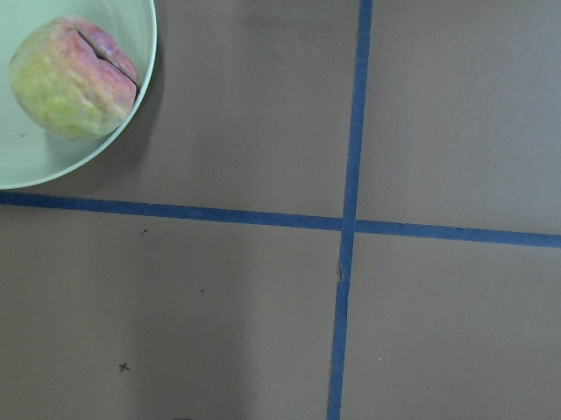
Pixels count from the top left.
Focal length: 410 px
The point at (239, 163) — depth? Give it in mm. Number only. 321
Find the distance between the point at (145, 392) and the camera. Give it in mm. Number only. 318
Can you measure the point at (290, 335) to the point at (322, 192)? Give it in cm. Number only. 11.5
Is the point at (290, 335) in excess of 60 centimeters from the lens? No.
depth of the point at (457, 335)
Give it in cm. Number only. 32.0
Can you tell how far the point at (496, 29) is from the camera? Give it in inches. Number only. 12.8
